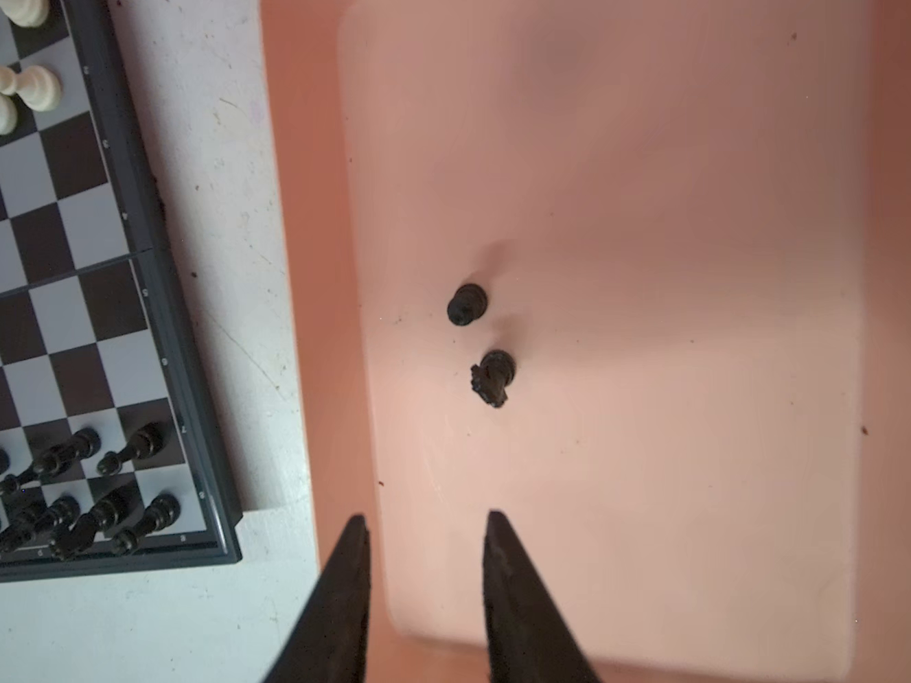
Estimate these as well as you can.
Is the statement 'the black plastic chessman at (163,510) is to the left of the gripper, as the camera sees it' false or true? true
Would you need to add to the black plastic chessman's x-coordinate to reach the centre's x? yes
